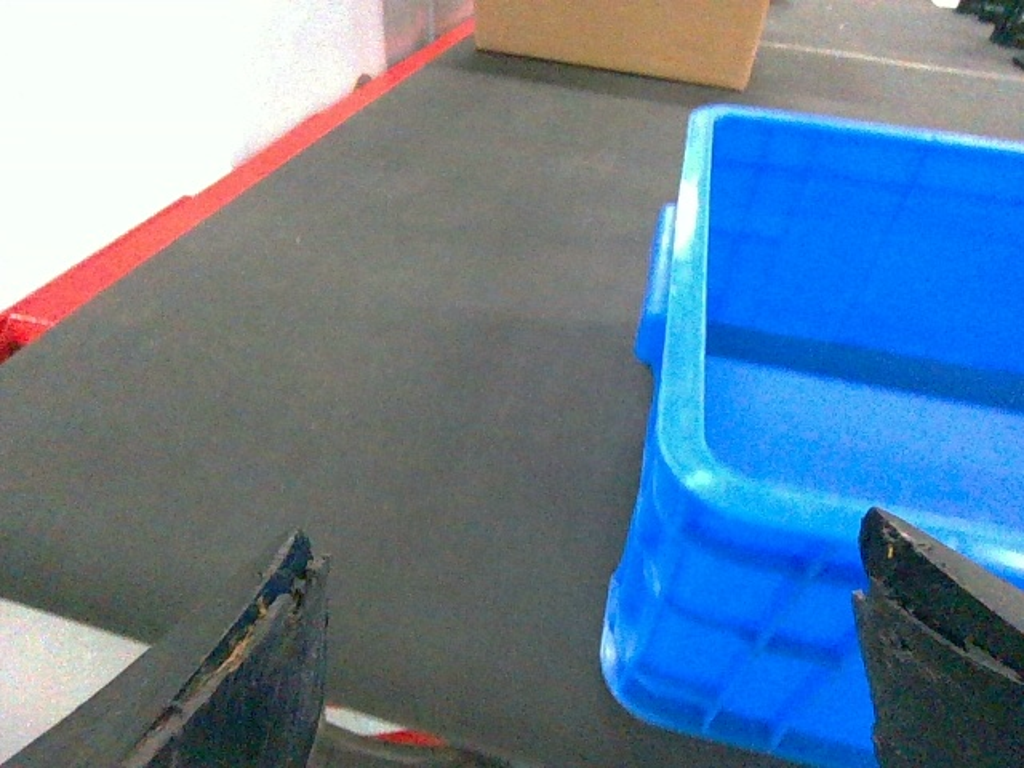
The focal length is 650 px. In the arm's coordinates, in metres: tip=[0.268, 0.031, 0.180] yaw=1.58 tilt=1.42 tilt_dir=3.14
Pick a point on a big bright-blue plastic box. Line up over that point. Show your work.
Big bright-blue plastic box: pixel (832, 402)
Spot straight below the gripper: below the image
Error right in the image ≈ 0.221 m
Error up in the image ≈ 0.285 m
Image right, in the arm's axes = (cos(yaw), sin(yaw)) = (cos(1.58), sin(1.58)) = (-0.009, 1.000)
Image up, in the arm's axes = (-sin(yaw), cos(yaw)) = (-1.000, -0.009)
Move = error right × image right + error up × image up = 0.221 × (-0.009, 1.000) + 0.285 × (-1.000, -0.009) = (-0.287, 0.218) m
Goal = tip + move = (0.268, 0.031) + (-0.287, 0.218) = (-0.019, 0.249) m
Length of the move = √((-0.287)² + 0.218²) = 0.360 m
Lined up already (within 0.02 m)? 0.360 ≥ 0.02, so no
